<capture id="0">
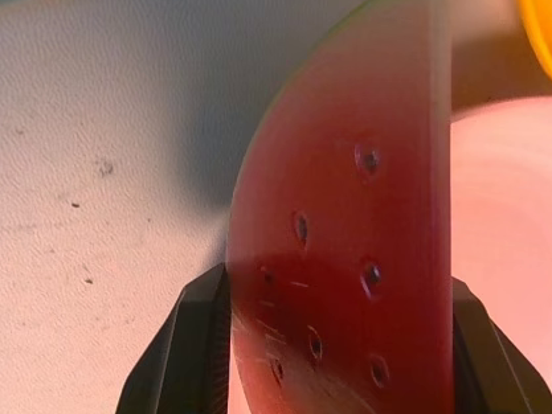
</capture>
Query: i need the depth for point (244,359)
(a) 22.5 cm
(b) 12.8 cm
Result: (b)
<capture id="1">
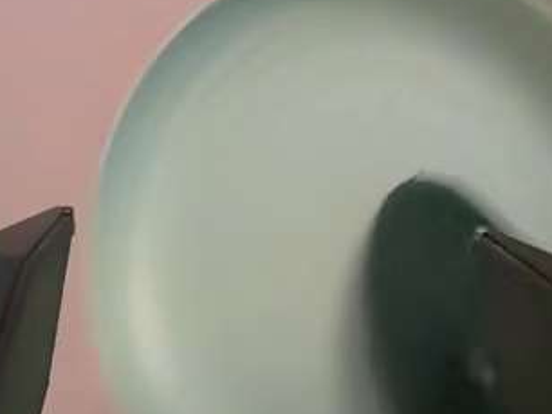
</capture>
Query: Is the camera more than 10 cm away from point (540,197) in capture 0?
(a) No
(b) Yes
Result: (b)
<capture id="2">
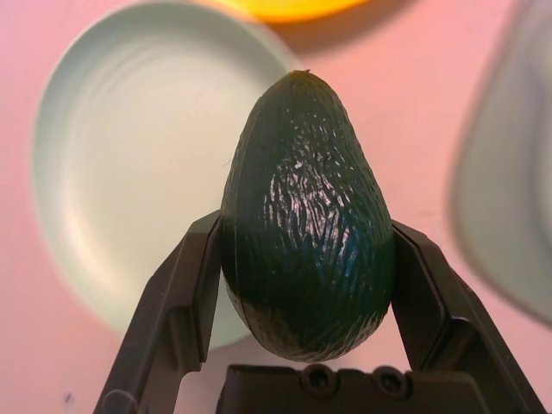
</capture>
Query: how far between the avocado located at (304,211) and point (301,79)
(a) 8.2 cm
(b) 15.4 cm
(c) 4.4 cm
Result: (c)
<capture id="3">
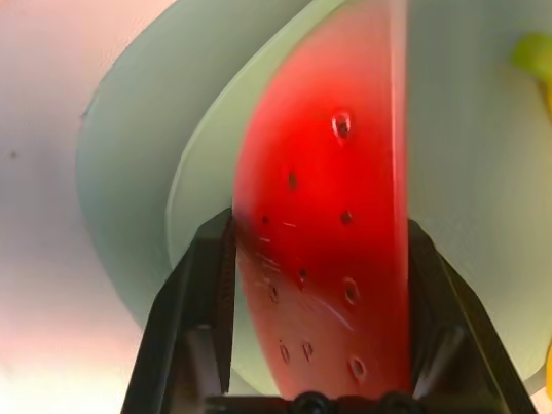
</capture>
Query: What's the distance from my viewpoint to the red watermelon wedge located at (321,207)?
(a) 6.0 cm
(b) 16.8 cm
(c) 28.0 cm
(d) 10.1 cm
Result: (d)
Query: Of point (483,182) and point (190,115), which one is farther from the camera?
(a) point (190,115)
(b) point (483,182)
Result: (b)
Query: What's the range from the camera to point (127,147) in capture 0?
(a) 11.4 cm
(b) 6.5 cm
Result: (a)
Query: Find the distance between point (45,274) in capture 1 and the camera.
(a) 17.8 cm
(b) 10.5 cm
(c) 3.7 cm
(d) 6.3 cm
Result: (b)
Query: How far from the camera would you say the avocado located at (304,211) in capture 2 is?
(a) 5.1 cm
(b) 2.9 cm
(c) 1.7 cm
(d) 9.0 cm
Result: (d)
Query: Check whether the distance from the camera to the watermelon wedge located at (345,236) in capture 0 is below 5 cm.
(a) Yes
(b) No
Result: (b)
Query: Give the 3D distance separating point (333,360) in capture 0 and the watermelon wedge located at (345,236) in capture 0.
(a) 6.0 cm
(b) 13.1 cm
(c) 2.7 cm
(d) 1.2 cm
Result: (c)
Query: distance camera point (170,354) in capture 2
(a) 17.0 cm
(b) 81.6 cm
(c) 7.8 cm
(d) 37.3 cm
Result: (c)
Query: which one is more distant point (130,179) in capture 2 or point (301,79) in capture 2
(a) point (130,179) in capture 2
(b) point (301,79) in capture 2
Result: (a)
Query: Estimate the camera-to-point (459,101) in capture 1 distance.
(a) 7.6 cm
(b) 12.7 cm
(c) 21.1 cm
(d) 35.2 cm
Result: (c)
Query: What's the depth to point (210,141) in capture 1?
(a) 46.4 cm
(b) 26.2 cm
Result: (b)
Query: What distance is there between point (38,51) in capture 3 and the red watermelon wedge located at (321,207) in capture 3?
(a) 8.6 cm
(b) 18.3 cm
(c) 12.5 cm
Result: (a)
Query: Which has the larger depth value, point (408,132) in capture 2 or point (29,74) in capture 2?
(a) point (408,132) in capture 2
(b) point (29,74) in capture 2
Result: (b)
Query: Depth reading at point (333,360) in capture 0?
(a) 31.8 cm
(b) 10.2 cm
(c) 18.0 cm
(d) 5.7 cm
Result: (b)
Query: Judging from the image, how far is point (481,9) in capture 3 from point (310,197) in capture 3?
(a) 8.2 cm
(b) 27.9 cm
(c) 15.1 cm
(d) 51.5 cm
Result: (a)
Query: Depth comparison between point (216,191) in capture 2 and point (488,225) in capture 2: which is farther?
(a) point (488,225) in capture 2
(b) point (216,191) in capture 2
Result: (b)
